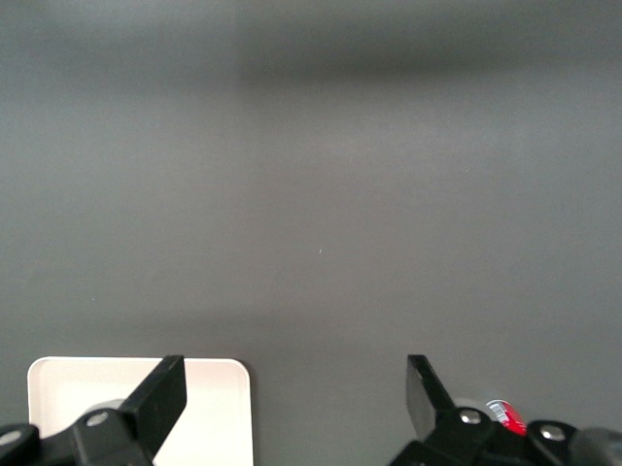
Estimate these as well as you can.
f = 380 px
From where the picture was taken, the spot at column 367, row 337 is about 60.8 cm away.
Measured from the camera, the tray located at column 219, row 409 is 62.7 cm away.
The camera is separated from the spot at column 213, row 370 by 62.4 cm.
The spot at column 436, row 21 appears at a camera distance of 57.2 cm.
